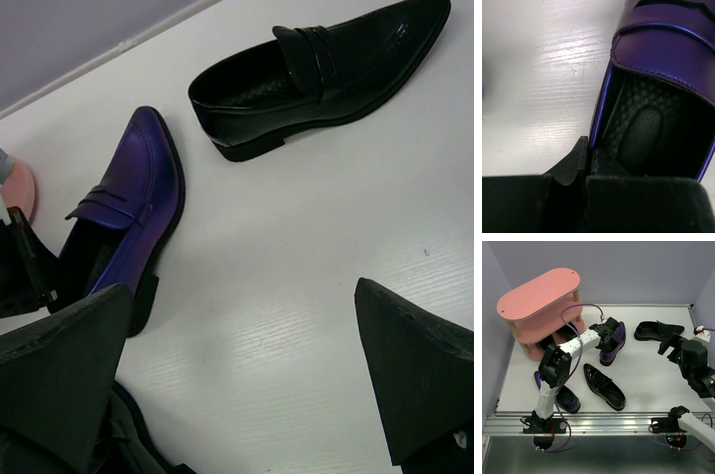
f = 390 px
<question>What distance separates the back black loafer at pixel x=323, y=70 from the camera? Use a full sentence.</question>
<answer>The distance from the camera to the back black loafer at pixel x=323, y=70 is 391mm.</answer>
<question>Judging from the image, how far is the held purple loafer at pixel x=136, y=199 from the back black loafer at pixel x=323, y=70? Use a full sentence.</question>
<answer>The held purple loafer at pixel x=136, y=199 and the back black loafer at pixel x=323, y=70 are 249mm apart.</answer>
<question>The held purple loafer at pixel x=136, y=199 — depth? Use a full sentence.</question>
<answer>The range from the camera to the held purple loafer at pixel x=136, y=199 is 460mm.</answer>
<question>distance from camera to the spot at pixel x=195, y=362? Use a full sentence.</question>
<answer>Judging by eye, the spot at pixel x=195, y=362 is 442mm from the camera.</answer>
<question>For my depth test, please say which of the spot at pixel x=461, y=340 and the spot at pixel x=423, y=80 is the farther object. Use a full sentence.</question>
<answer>Ranking the spot at pixel x=461, y=340 and the spot at pixel x=423, y=80 by depth, the farther comes out as the spot at pixel x=423, y=80.</answer>
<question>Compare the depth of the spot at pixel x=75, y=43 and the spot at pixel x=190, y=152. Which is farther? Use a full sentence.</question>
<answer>Given the spot at pixel x=75, y=43 and the spot at pixel x=190, y=152, the farther one from the lens is the spot at pixel x=75, y=43.</answer>
